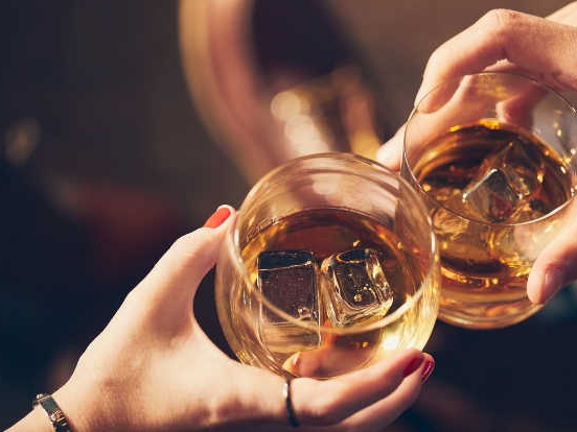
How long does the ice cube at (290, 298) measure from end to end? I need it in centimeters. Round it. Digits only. 4
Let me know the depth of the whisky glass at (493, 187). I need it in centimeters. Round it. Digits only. 34
